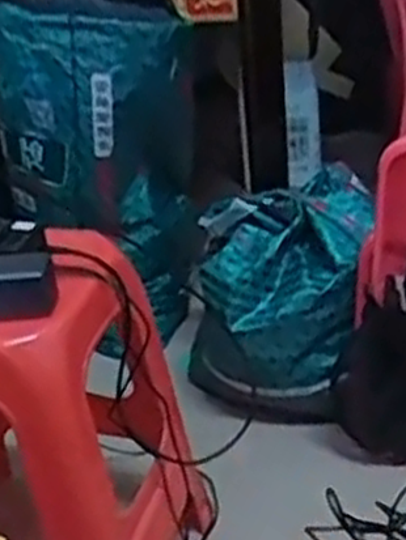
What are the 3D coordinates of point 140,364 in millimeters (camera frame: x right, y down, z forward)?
(-72, 108, 1078)

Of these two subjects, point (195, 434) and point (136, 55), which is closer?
point (136, 55)

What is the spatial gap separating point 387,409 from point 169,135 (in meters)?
0.527

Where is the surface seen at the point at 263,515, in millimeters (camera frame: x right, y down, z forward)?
(93, 371, 1395)

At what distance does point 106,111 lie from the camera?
1.391m

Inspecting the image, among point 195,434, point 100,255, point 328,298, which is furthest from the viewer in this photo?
point 195,434

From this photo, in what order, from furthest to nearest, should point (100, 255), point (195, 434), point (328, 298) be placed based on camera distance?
point (195, 434) → point (328, 298) → point (100, 255)

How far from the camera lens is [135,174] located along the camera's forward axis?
148.9cm

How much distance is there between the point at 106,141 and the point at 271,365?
0.408 m

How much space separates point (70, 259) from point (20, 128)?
533 millimetres

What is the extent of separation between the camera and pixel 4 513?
1.369m

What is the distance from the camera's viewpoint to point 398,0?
163.0 centimetres

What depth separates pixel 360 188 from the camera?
1.418 metres

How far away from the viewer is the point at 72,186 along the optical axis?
1.455 m

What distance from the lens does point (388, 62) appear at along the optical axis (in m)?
1.782

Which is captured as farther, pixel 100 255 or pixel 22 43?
pixel 22 43

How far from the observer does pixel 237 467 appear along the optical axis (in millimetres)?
1405

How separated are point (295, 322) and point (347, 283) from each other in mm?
88

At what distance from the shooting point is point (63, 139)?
1.425 meters

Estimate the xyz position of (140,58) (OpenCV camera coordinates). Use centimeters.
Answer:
(-8.7, -29.0, 135.4)

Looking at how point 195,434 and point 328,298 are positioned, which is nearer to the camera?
point 328,298

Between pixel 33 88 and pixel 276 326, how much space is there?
1.630ft

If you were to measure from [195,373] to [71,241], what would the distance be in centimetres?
48.7
